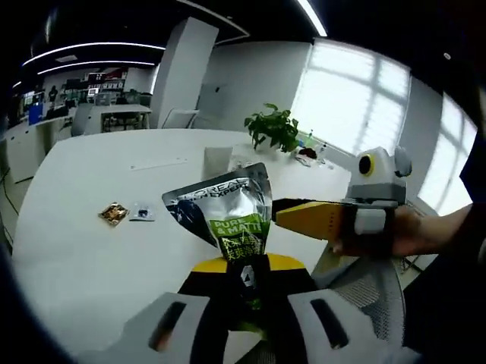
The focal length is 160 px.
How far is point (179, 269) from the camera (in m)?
0.233
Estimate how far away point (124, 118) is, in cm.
238.3
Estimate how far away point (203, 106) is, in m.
3.456
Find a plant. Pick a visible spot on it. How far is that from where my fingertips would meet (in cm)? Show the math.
Where the fingertips would meet: at (243, 243), depth ≈ 12.4 cm
Plant: at (274, 125), depth ≈ 95.4 cm
Forward = object depth − fingertip depth = 95.4 − 12.4 = 83.0 cm
Right of the fingertips ≈ 17.7 cm
Down from the fingertips ≈ -40.2 cm
Total distance = √(forward² + right² + down²) = √(83.0² + 17.7² + (-40.2)²) = 93.9 cm
